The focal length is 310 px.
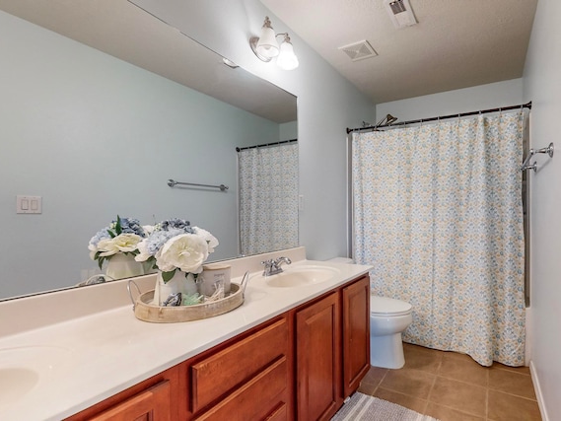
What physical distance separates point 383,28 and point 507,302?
209cm

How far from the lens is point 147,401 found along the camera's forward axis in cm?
70

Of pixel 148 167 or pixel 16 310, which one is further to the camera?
pixel 148 167

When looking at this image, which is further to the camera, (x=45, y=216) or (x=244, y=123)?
(x=244, y=123)

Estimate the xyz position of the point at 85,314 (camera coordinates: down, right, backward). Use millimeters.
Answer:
(348, -654, -1057)

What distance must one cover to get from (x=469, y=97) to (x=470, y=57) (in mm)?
686

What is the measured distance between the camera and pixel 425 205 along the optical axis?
2453mm

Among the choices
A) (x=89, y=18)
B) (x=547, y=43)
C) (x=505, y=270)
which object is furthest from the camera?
(x=505, y=270)

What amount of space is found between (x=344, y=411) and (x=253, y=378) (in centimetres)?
101

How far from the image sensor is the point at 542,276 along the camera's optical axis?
5.49ft

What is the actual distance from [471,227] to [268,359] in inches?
76.0

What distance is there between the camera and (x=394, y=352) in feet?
7.12

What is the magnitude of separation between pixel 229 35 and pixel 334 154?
1.31 meters

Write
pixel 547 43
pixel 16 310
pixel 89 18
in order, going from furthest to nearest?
pixel 547 43
pixel 89 18
pixel 16 310

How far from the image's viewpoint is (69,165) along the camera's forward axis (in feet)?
3.55

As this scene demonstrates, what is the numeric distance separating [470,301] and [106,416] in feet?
8.01

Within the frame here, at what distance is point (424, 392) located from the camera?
185cm

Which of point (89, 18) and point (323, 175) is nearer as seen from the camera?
point (89, 18)

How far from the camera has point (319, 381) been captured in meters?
1.41

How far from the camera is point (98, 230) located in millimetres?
1133

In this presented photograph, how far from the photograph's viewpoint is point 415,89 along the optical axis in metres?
3.00

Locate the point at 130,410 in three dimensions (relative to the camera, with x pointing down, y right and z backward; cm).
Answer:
(43, -32, -67)

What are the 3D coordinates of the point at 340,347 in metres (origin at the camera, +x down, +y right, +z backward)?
(0.71, 0.31, -1.58)
